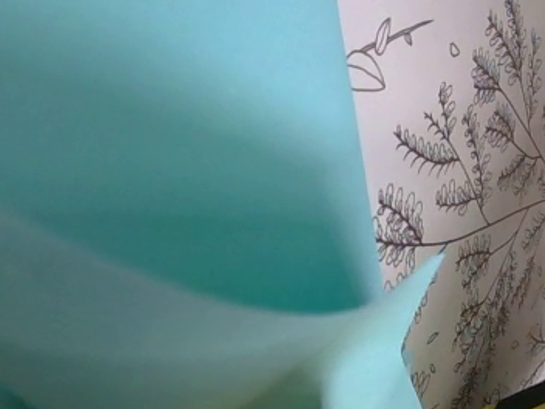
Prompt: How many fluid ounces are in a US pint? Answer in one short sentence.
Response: There are 16 US fluid ounces in a US pint.

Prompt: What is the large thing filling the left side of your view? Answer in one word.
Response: Paper

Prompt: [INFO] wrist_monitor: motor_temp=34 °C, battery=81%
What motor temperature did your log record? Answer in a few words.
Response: 34 °C

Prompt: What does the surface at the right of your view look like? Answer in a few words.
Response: Pale, with dark plant line drawings

Prompt: Distance of the paper @ column 99, row 126 from the lens (inches)? Number only.
Response: 2.4

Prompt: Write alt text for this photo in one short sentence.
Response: A close-up of curled teal paper over a pale surface printed with leafy branches.

